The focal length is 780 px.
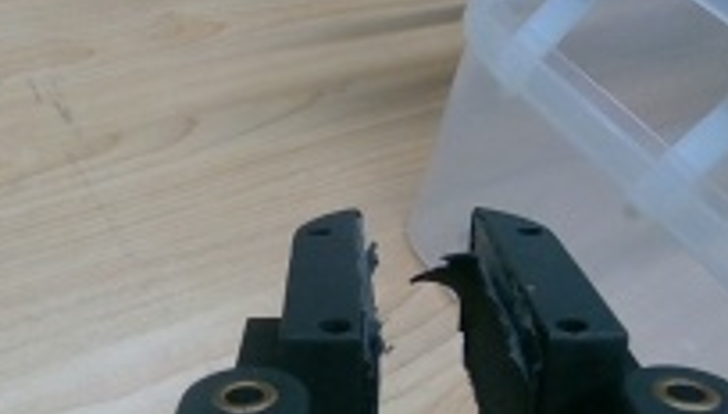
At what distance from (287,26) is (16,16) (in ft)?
0.411

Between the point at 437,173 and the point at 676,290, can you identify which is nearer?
the point at 676,290

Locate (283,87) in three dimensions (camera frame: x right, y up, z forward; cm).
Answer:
(-3.7, 5.4, 36.2)

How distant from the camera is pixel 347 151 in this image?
33.8 cm

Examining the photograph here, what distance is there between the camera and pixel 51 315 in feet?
0.807

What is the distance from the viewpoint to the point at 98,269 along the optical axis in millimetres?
263

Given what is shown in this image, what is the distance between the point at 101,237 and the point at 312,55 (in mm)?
156

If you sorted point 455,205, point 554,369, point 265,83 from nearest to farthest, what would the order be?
point 554,369, point 455,205, point 265,83

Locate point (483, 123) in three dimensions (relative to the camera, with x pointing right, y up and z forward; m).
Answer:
(0.038, 0.026, 0.254)

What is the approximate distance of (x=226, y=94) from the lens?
13.72 inches

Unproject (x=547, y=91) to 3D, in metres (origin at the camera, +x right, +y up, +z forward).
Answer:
(0.051, 0.032, 0.221)

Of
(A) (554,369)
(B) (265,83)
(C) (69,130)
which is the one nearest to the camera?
(A) (554,369)

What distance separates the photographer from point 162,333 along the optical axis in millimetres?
250

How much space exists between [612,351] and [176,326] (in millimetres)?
197

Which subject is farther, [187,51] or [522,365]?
[187,51]

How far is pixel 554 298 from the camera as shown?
0.086 meters

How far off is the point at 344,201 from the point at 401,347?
0.074 m

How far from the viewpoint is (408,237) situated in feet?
1.006

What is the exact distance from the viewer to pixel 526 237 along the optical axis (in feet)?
0.339

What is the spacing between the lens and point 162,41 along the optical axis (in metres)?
0.367

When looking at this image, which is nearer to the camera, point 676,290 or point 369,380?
point 369,380

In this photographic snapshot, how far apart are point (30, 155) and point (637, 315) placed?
224 millimetres

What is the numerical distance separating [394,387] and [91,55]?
204 mm
